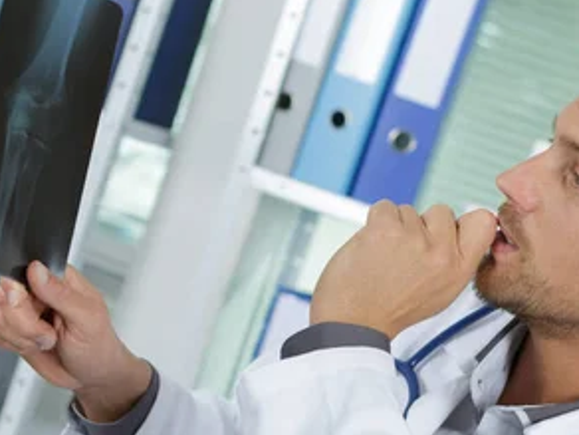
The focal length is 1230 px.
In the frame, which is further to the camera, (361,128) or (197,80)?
(197,80)

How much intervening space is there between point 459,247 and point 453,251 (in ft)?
0.05

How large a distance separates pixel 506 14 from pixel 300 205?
2.39 ft

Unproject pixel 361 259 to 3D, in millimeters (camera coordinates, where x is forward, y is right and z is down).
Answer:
(1160, 69, 39)

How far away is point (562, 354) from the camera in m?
1.34

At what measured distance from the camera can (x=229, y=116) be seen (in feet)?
7.25

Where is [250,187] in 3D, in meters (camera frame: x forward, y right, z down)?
(1.86, -0.06, -0.04)

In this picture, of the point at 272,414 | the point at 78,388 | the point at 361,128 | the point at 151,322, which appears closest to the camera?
the point at 272,414

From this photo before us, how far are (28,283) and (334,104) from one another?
30.6 inches

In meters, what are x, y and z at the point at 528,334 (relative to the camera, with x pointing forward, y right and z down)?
(1.40, 0.27, 0.13)

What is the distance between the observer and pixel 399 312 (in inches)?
45.0

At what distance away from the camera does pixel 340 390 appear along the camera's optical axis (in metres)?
1.06

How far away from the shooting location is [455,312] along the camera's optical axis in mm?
1478

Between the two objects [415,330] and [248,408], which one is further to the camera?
[415,330]

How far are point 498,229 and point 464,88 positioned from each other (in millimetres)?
1132

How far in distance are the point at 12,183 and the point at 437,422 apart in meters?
0.52

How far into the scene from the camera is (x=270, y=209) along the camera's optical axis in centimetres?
200

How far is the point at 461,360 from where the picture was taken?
1.38 m

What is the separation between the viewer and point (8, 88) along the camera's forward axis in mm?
1082

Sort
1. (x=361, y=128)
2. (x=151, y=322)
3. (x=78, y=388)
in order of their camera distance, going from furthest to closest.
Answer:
(x=151, y=322), (x=361, y=128), (x=78, y=388)

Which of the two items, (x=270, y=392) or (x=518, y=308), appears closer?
(x=270, y=392)

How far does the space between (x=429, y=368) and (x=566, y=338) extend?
6.1 inches

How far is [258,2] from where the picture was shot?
2.22 metres
